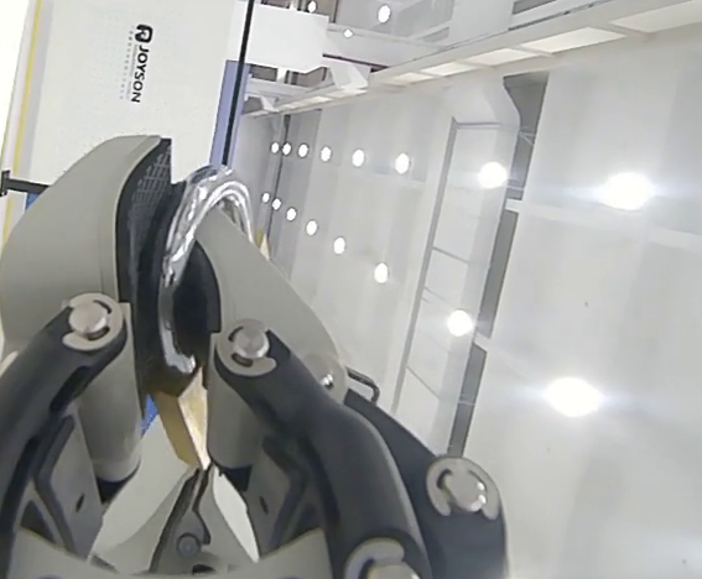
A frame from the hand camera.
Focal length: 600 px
depth of point 118,105
(in m)
It's about 2.74 m away.
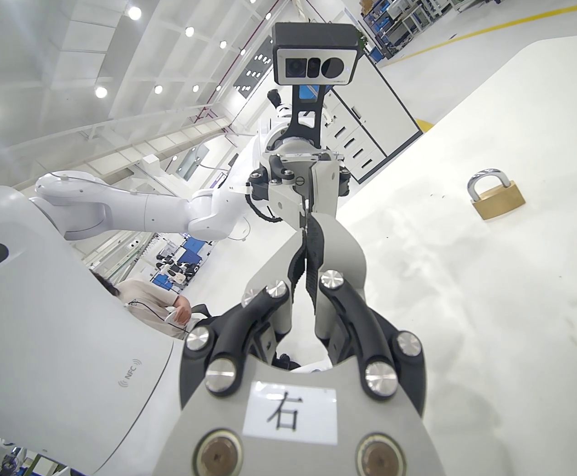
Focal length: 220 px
depth of point 439,274
(in m)
It's about 0.25 m away.
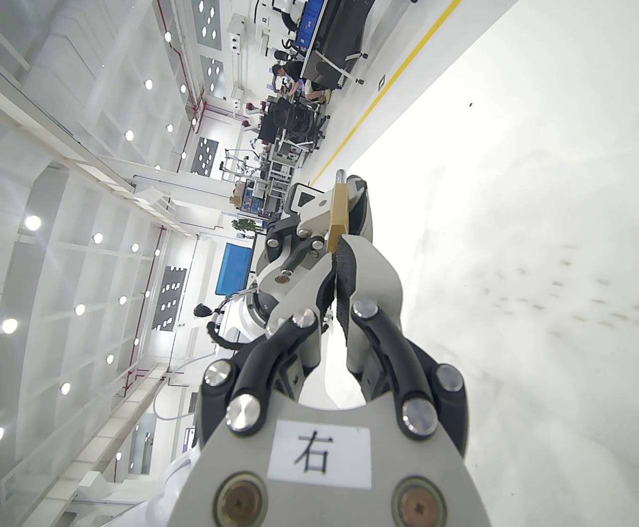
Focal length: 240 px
depth of point 105,249
(in m)
It's about 4.00 m away.
